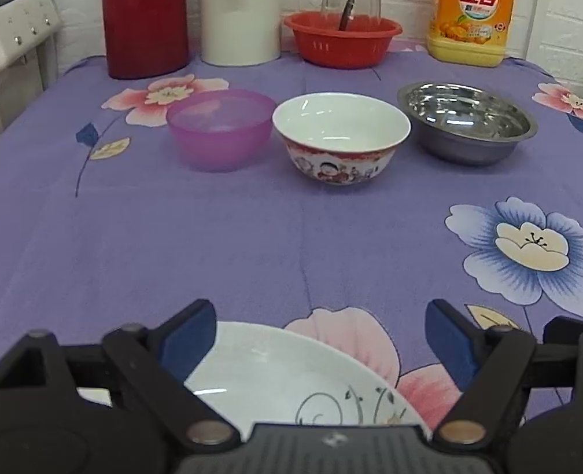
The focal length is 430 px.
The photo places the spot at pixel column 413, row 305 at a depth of 0.26 m.
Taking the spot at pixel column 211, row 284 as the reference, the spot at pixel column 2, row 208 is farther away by 0.05 m.
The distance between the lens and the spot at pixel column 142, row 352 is 0.09 m.
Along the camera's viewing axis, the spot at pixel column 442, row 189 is 0.35 m out.
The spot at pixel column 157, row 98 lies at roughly 0.50 m from the camera.
